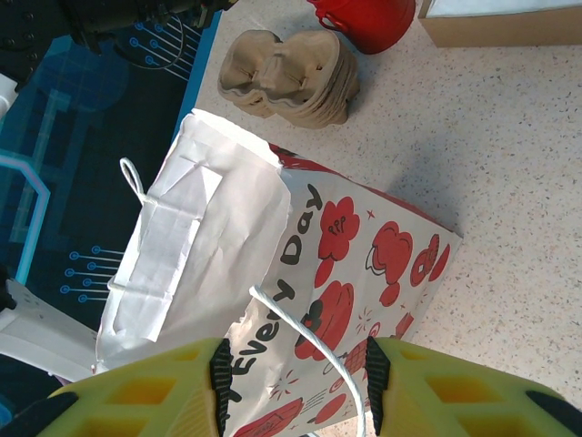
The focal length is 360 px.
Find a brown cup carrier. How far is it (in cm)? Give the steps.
Location: (302, 79)
Endpoints: (288, 119), (289, 39)
Size in pixels = √((289 - 288)² + (119 - 39)²) = 80 px
Physical size ≈ 10.7 cm
Distance = focal length × physical size / size in pixels = 360 × 10.7 / 80 = 48.1 cm
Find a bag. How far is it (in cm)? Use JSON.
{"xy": [239, 214], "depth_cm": 31.2}
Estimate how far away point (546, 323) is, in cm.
29.9
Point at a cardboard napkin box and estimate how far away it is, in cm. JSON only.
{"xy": [556, 26], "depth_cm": 31.1}
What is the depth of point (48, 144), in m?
0.67
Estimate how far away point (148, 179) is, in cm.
82.2
